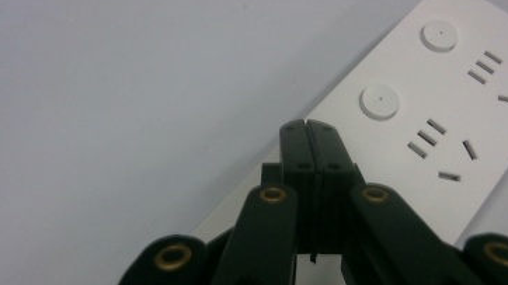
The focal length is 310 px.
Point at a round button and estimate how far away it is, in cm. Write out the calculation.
Position in the image: (438, 32)
Edges: (421, 37), (456, 37)
Size in pixels = 456 − 421 = 35 px
Actual size ≈ 1.5 cm
Distance from the camera = focal length × actual size ÷ size in pixels = 310 × 1.5 ÷ 35 = 13.3 cm
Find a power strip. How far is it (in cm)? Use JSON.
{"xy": [437, 110], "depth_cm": 11.7}
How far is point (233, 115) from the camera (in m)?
0.149
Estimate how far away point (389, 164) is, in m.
0.111
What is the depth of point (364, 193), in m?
0.075
